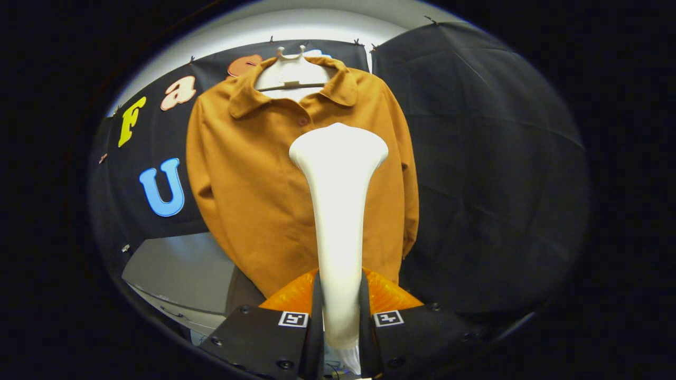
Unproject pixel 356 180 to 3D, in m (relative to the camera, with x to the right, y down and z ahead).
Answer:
(0.011, -0.015, 0.129)

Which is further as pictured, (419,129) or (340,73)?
(419,129)

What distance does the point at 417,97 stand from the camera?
0.65 m

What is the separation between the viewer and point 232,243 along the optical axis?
255 millimetres

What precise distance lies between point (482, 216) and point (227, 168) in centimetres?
78.4

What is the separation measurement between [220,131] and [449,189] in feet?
2.58

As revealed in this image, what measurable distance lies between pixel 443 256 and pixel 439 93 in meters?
0.88

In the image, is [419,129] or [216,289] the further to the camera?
[419,129]

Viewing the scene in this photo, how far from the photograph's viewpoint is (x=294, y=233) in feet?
0.97

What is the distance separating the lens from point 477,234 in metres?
0.52

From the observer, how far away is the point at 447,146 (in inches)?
23.71

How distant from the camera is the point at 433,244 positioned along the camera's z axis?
0.75m

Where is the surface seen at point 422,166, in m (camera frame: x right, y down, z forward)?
(0.383, -0.166, 0.745)

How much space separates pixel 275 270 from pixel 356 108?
0.38 meters

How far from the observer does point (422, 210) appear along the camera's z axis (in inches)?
30.93

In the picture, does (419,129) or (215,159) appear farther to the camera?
(419,129)

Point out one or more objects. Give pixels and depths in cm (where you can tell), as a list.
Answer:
- white hanger (290,74)
- garment steamer (338,211): 12.2 cm
- shirt (253,184): 25.5 cm

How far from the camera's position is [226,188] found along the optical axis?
0.786ft
